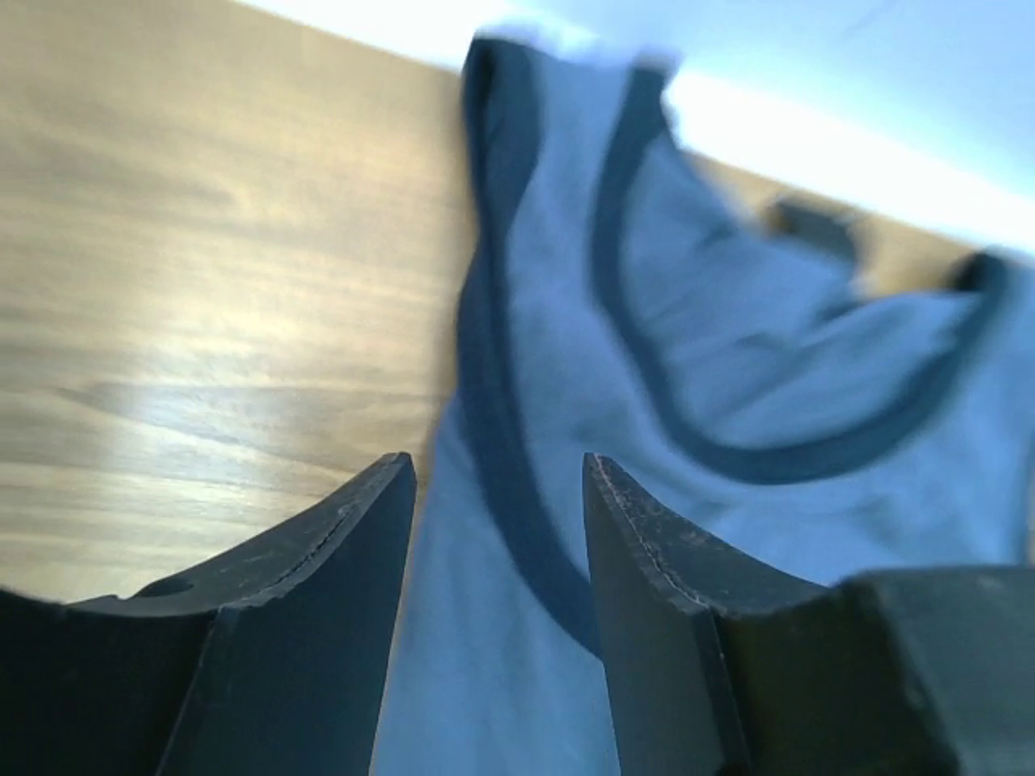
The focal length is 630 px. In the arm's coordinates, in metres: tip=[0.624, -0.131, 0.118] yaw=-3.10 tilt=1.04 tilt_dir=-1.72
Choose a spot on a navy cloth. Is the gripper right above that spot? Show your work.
Navy cloth: at (843, 435)
Going straight down, the gripper lands at: (434, 469)
Error right in the picture ~ 0.182 m
Error up in the picture ~ 0.013 m
Picture right, in the arm's axes = (cos(yaw), sin(yaw)) = (cos(-3.10), sin(-3.10)) = (-0.999, -0.042)
Picture up, in the arm's axes = (-sin(yaw), cos(yaw)) = (0.042, -0.999)
Move = error right * picture right + error up * picture up = 0.182 * (-0.999, -0.042) + 0.013 * (0.042, -0.999) = (-0.181, -0.021) m
New position = tip + move = (0.624, -0.131) + (-0.181, -0.021) = (0.443, -0.152) m
Length of the move = sqrt((-0.181)**2 + (-0.021)**2) = 0.182 m
Lined up (within 0.02 m)? 0.182 >= 0.02, so no
